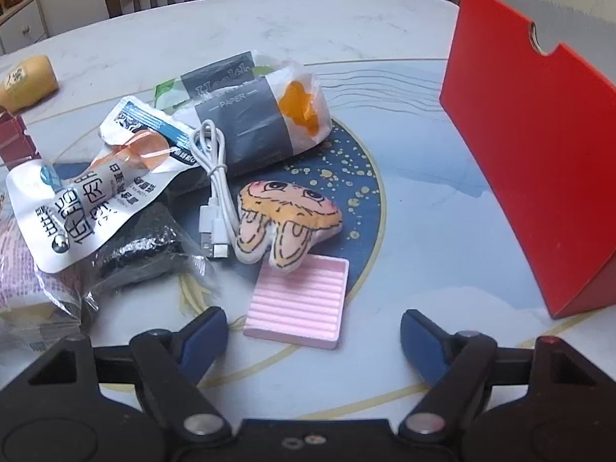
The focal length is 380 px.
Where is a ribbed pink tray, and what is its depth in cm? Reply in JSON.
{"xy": [297, 307], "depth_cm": 16.7}
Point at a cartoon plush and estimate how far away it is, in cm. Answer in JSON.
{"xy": [289, 217], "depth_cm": 16.8}
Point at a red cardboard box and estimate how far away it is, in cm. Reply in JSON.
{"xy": [597, 139], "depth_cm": 12.6}
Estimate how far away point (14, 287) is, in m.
0.122
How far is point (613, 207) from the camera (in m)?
0.120
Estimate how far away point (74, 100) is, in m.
0.303
